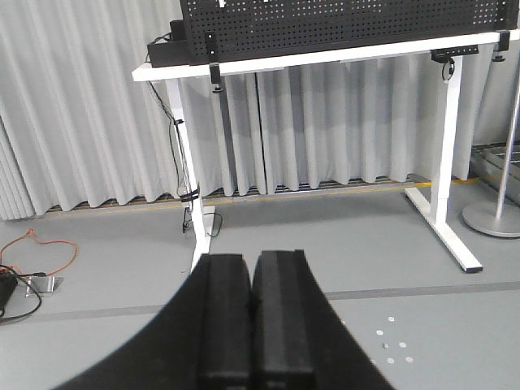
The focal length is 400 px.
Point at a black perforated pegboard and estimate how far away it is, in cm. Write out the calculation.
Location: (253, 28)
Edge pixels: (187, 31), (488, 31)
Size in pixels = 488 - 187 = 301 px
Physical size ≈ 89.8 cm
Distance from the camera = focal length × physical size / size in pixels = 400 × 89.8 / 301 = 119.3 cm
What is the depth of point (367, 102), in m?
1.983
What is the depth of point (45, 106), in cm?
202.1
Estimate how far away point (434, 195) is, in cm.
171.3
